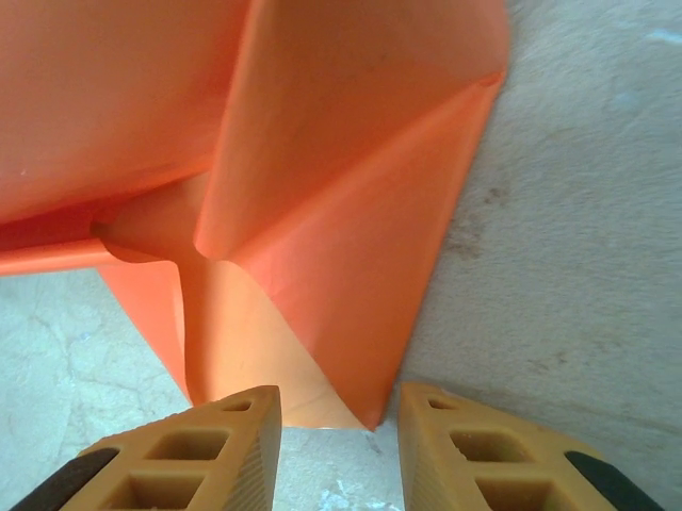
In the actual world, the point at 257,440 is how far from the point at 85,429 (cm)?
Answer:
~14.1 centimeters
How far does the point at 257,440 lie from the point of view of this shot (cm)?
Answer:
7.2 centimeters.
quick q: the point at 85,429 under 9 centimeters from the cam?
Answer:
no
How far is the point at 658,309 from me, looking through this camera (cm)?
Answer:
About 6.9 centimeters.
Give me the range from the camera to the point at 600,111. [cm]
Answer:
7.0 centimeters.
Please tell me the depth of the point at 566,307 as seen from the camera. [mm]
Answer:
About 76 millimeters.
